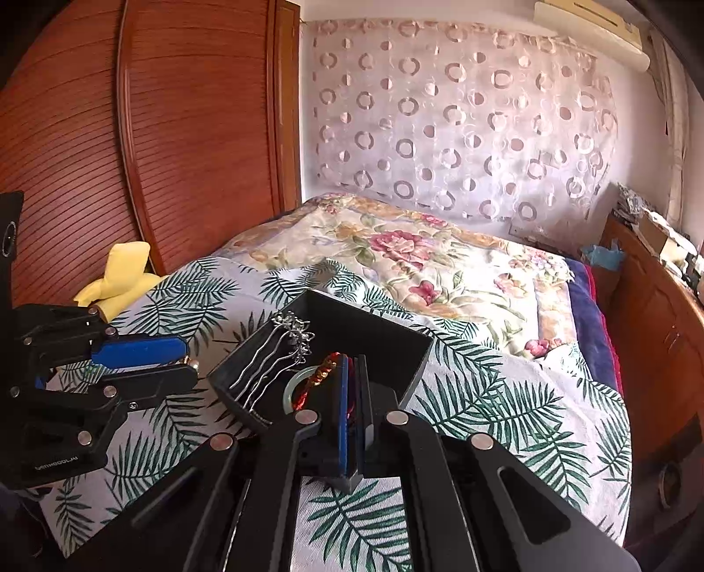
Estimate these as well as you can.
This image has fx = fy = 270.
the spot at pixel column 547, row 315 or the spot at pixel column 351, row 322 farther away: The spot at pixel column 547, row 315
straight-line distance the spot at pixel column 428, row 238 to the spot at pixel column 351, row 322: 996 mm
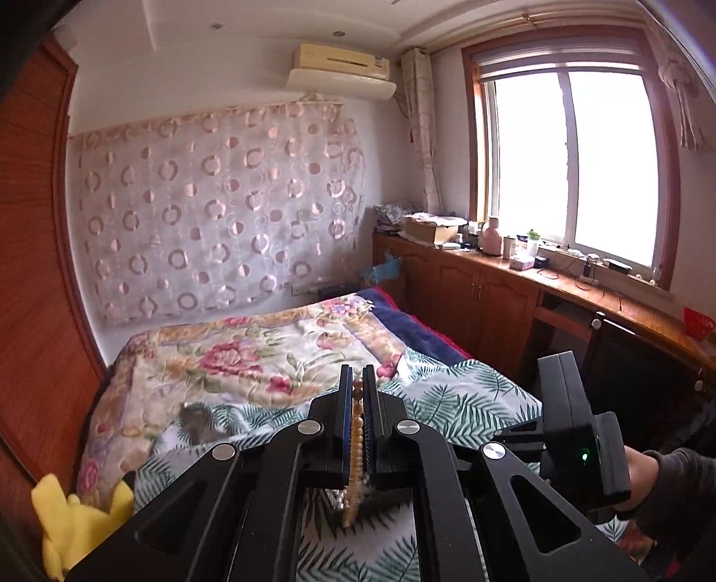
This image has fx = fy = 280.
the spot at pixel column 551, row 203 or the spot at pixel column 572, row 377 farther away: The spot at pixel column 551, row 203
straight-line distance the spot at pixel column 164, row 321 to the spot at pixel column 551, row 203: 2888 mm
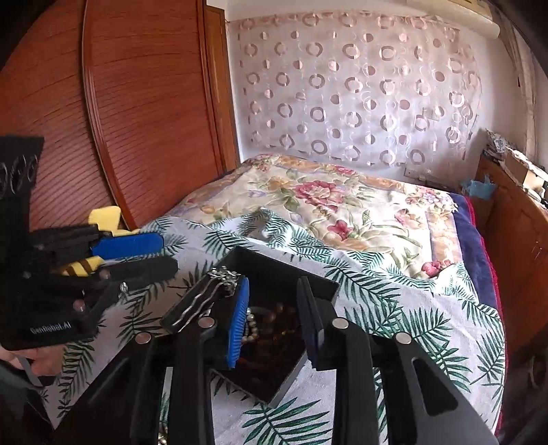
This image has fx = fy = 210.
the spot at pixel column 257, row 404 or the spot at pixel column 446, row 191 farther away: The spot at pixel column 446, row 191
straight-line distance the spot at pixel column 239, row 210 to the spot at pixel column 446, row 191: 1746 mm
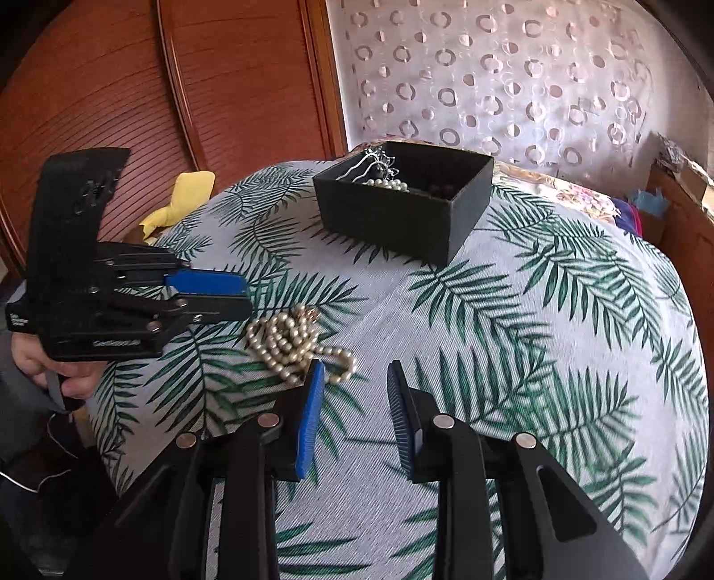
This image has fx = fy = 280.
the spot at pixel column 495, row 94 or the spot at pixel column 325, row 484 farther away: The spot at pixel column 495, row 94
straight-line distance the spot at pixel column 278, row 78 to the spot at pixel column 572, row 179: 1954 mm
